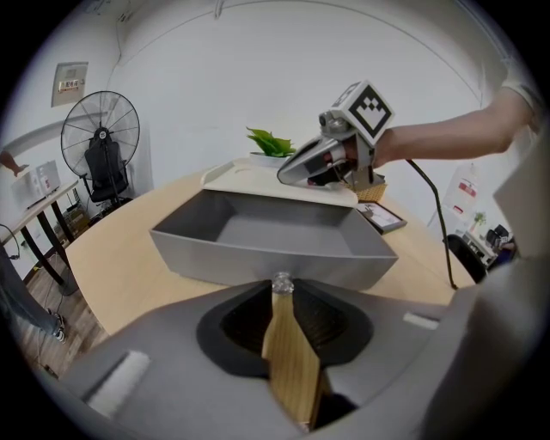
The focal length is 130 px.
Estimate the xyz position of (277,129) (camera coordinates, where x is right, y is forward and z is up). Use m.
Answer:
(-0.001, 0.767, 0.602)

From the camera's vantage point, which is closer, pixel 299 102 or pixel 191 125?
pixel 299 102

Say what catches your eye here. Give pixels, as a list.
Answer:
- small clear knob (281, 281)

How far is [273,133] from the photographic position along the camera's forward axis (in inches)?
30.90

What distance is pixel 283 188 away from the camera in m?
0.193

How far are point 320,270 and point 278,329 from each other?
0.067 m

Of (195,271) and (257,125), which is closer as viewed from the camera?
(195,271)

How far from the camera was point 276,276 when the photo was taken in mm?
108

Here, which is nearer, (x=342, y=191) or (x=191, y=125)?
(x=342, y=191)

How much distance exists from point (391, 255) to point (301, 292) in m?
0.123

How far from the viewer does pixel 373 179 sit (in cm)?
18.5

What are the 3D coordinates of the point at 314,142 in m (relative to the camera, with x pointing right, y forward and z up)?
(0.061, 0.186, 0.124)

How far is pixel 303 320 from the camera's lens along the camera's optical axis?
0.080m

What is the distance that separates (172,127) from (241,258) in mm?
1410

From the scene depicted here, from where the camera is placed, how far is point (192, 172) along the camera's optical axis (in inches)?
40.03

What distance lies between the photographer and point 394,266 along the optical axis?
175mm

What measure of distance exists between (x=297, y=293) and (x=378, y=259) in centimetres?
9.3

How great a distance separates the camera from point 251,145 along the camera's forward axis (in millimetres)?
846
